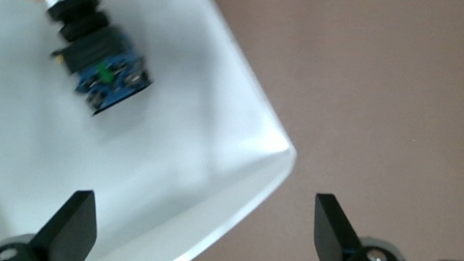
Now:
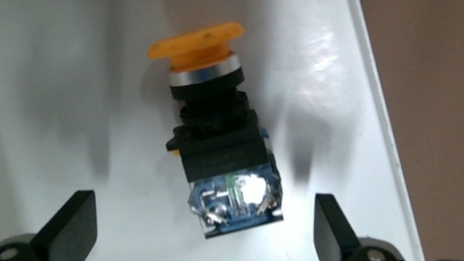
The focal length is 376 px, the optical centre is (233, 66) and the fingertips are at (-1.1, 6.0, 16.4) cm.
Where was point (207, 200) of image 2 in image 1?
[89, 85]
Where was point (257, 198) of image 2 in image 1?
[125, 76]
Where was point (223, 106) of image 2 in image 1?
[85, 15]
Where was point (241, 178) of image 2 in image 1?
[109, 64]
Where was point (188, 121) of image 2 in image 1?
[62, 30]
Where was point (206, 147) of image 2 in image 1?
[78, 45]
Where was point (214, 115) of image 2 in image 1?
[79, 22]
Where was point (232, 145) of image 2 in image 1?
[96, 40]
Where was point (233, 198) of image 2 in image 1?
[108, 81]
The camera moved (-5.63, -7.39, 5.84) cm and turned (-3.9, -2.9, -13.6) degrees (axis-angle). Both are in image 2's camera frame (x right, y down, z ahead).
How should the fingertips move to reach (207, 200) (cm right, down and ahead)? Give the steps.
In image 1: (89, 85)
Lens distortion: small
With the camera's turn undone = (89, 85) rotated by (3.9, 2.9, 13.6) degrees = (113, 28)
Disparity in y = 28 - 200 = -172 px
Pixels from centre = 28 - 66 = -38 px
Depth = (focal length · move down - pixels from centre · move ahead) / disparity = (376 · (-7.39) - (-38) · 5.84) / (-172) = (-2778.64 - (-221.92)) / (-172) = -2556.72 / (-172) = 14.9 cm
Right of the camera = (x - centre x) · depth / focal length = (207 - 233) · 14.9 / 376 = -1.0 cm
Down from the camera = (y - centre y) · depth / focal length = (200 - 66) · 14.9 / 376 = 5.3 cm
From the fingertips = (right, down, depth) - fingertips = (-1.0, 5.3, 14.9) - (-1.1, 6.0, 16.4) = (0.1, -0.7, -1.5) cm
Would the fingertips close on that exact spot? yes
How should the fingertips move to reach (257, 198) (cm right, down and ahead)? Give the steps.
In image 1: (125, 76)
Lens distortion: small
With the camera's turn undone = (125, 76) rotated by (3.9, 2.9, 13.6) degrees = (149, 27)
Disparity in y = 27 - 198 = -171 px
Pixels from centre = 27 - 66 = -39 px
Depth = (focal length · move down - pixels from centre · move ahead) / disparity = (376 · (-7.39) - (-39) · 5.84) / (-171) = (-2778.64 - (-227.76)) / (-171) = -2550.88 / (-171) = 14.9 cm
Right of the camera = (x - centre x) · depth / focal length = (257 - 233) · 14.9 / 376 = 1.0 cm
Down from the camera = (y - centre y) · depth / focal length = (198 - 66) · 14.9 / 376 = 5.2 cm
From the fingertips = (right, down, depth) - fingertips = (1.0, 5.2, 14.9) - (-1.1, 6.0, 16.4) = (2.1, -0.8, -1.5) cm
Would the fingertips close on that exact spot? maybe
